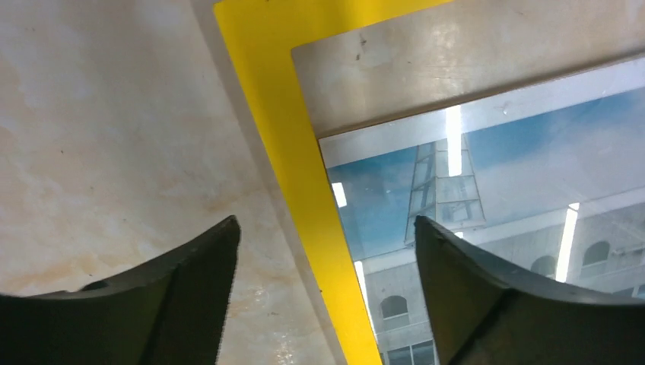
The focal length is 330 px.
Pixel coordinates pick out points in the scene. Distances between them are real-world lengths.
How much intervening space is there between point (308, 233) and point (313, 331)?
0.09 meters

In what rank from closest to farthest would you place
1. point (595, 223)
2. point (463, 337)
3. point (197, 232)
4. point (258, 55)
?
point (463, 337)
point (258, 55)
point (197, 232)
point (595, 223)

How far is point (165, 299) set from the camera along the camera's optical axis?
81mm

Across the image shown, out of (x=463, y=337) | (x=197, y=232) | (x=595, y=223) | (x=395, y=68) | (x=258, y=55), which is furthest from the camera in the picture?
(x=595, y=223)

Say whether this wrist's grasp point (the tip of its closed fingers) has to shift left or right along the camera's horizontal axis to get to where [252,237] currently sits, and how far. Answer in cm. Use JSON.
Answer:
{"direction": "left", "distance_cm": 4.0}

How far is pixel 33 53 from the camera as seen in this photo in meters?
0.12

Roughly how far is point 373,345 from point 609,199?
0.543 ft

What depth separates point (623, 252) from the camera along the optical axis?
8.10 inches

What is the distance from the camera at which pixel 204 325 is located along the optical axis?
0.11 m

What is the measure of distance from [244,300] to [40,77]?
14.5 cm

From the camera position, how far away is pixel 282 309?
20.2cm

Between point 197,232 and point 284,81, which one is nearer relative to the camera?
point 284,81

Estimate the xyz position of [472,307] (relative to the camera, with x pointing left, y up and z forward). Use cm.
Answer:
(-3.9, -3.4, 8.8)

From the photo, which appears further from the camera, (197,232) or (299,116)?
(197,232)

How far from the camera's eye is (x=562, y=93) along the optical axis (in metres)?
0.15

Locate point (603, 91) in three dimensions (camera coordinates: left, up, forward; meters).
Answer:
(-0.131, 0.043, 0.155)

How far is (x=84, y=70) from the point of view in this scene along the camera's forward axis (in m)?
0.13

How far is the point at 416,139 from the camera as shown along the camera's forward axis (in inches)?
6.17

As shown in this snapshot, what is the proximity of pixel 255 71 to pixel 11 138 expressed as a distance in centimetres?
11.0

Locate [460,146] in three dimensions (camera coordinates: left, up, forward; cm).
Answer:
(-6.5, 1.8, 16.0)

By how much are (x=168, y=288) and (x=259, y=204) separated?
85 millimetres

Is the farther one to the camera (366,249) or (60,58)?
(366,249)

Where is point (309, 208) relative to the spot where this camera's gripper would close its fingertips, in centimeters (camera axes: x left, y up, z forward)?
(0.9, 0.6, 1.2)

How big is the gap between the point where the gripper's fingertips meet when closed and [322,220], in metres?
0.02

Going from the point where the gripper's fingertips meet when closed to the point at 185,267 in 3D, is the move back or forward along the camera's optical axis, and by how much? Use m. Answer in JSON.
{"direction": "back", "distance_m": 0.058}

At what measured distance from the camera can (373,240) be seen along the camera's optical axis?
0.18 metres

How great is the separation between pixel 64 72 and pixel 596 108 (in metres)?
0.24
